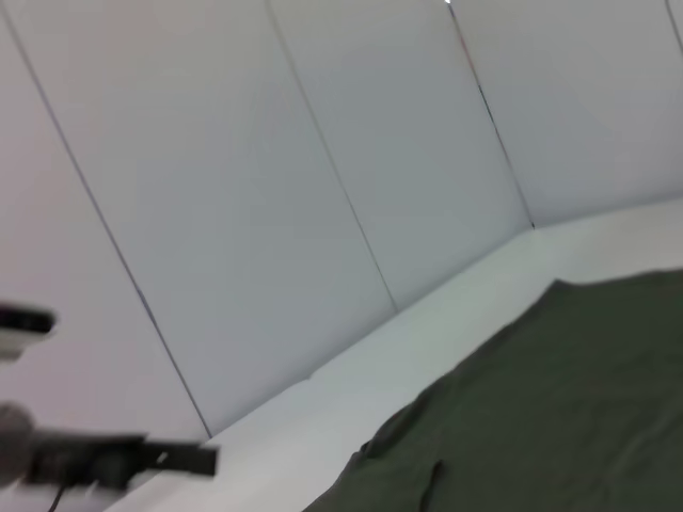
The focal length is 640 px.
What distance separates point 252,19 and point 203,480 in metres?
0.690

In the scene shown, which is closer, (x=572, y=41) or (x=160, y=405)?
(x=160, y=405)

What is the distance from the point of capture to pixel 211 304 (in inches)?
37.19

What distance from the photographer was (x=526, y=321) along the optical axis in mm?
788

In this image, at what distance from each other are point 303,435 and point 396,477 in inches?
8.78

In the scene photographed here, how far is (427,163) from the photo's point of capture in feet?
3.960

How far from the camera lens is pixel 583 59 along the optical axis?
1090 millimetres

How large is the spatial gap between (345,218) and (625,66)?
1.669ft

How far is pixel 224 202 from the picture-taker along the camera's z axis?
0.972 meters

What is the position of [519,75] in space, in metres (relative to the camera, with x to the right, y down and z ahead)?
(0.316, -0.339, 1.199)

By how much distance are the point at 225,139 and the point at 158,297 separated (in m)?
0.260

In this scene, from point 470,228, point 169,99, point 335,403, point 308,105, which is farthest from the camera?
point 470,228

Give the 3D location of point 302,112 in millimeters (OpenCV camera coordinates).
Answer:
(-74, -241, 1065)

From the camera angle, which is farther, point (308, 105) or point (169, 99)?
point (308, 105)

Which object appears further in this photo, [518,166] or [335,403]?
[518,166]

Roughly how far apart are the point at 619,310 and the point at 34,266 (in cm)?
69.6

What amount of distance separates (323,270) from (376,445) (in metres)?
0.484

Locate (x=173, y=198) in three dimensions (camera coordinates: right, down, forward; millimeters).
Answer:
(-249, -86, 928)

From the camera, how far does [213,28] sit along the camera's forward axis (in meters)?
0.986

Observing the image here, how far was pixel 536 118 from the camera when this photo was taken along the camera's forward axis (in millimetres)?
1211

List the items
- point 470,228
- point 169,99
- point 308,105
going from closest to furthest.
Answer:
point 169,99, point 308,105, point 470,228

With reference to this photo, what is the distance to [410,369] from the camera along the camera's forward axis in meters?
0.807

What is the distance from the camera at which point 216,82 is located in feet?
3.218
